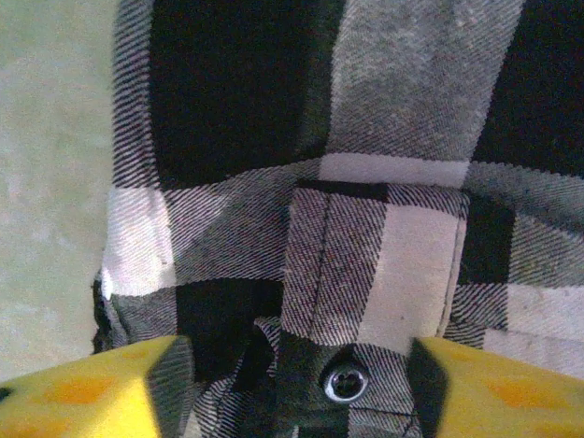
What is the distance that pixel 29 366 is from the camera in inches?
5.68

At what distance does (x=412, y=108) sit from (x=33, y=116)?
111mm

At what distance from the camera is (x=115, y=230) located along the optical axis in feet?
0.323

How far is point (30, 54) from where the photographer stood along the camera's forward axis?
0.106 metres

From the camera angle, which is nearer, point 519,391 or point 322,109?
point 519,391

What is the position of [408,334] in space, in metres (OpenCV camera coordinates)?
(0.030, 0.030, 0.095)

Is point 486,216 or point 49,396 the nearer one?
point 49,396

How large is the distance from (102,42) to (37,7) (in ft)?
0.065

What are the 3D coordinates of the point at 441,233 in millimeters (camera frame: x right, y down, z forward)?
(36, 3, 89)

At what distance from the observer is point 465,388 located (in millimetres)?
66

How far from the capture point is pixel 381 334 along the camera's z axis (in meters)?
0.095

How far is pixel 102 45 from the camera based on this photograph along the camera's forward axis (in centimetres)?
10.2

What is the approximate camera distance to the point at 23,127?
113 mm

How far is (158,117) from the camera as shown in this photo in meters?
0.091

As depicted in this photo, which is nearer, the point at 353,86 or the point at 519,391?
the point at 519,391

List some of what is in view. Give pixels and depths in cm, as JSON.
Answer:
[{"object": "small metal snap button", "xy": [346, 381], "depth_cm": 9.5}]

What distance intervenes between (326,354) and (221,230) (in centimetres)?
4.2

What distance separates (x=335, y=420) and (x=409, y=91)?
0.089 metres
